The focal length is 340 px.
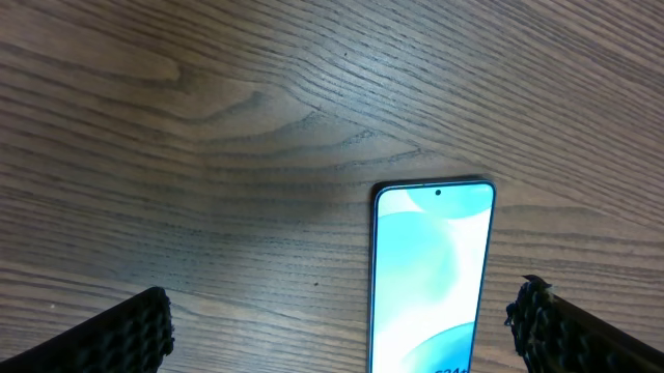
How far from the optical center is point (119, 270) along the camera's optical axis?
0.183m

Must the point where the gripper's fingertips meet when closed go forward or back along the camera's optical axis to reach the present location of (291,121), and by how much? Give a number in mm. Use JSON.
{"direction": "forward", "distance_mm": 80}

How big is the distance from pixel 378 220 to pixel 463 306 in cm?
9.0

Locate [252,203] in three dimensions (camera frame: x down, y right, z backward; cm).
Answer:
(0.9, -4.4, -18.4)

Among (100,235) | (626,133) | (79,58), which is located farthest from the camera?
(626,133)

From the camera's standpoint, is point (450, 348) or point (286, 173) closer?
point (286, 173)

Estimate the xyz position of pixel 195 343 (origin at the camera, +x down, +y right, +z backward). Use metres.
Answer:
(0.037, -0.032, -0.079)

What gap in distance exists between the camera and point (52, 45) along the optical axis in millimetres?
147

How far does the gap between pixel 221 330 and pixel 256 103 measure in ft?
0.450

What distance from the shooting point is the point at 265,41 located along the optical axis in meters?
0.162

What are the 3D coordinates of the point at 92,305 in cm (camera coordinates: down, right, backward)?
(6.6, -13.4, -18.6)

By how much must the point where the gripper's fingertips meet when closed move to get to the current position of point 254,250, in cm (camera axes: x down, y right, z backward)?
(0.2, -4.4, -9.7)

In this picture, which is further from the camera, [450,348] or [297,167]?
[450,348]

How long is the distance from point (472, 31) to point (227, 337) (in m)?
0.226

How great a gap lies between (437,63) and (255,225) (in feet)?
0.434

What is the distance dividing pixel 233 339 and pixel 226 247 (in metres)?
0.064

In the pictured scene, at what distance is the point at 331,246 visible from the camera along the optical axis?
0.201m

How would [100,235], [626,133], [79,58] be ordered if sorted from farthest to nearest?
[626,133]
[100,235]
[79,58]

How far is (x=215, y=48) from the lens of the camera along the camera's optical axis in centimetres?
15.8

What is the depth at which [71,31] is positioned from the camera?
0.482 ft

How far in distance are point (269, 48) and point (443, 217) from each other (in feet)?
0.437

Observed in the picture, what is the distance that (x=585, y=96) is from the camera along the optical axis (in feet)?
0.663

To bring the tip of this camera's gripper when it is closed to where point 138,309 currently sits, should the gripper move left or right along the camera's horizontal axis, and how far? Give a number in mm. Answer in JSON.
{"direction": "left", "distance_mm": 47}

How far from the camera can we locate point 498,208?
0.703 feet

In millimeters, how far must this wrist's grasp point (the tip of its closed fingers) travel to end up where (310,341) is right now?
141

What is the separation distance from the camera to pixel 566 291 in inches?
9.73

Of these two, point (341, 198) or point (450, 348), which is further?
point (450, 348)
